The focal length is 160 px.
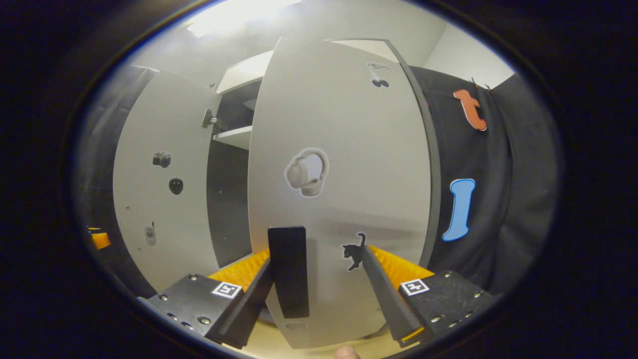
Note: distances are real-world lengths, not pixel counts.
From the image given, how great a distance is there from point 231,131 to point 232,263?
458 millimetres

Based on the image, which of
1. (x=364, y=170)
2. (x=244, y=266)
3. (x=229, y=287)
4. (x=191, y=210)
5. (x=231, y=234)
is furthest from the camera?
(x=231, y=234)

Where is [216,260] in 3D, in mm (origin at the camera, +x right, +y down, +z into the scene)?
(-288, 241, 324)

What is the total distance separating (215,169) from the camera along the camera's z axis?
0.390 metres

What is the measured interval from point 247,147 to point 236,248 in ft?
1.299

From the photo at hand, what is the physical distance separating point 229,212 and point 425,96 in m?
0.939

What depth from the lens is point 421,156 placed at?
0.209 meters

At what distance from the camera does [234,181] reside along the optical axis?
1.552 feet

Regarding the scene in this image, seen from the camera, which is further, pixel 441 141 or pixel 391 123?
pixel 441 141

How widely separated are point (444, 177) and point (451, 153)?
0.395 feet

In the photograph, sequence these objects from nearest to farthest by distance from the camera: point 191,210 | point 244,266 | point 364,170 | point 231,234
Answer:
point 244,266
point 364,170
point 191,210
point 231,234

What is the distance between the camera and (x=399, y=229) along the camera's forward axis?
0.199 metres

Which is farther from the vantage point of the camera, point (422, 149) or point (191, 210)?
point (191, 210)

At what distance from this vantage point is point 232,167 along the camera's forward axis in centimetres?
46.5

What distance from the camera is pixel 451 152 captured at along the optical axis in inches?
18.93

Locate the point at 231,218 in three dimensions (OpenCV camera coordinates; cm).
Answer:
(-28.7, 12.9, 44.6)

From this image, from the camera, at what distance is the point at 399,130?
0.669 feet

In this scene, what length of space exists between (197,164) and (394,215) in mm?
434

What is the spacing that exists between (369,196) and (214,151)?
1.412 feet

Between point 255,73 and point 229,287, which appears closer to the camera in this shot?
point 229,287

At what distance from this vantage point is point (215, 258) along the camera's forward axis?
32.3cm

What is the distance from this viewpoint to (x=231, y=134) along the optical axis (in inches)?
14.15

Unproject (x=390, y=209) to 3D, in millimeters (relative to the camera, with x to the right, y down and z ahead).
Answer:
(94, 39, 197)
